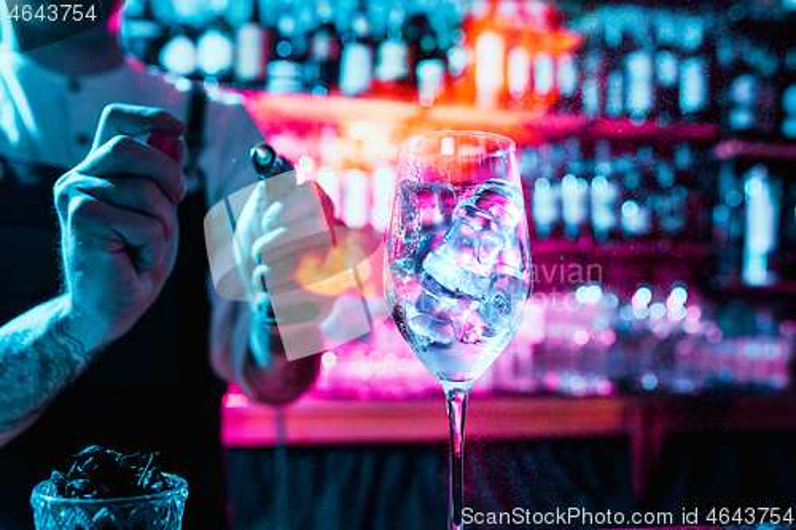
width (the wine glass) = 83 millimetres
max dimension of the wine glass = 230 millimetres
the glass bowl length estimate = 85 millimetres
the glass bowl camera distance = 480 millimetres
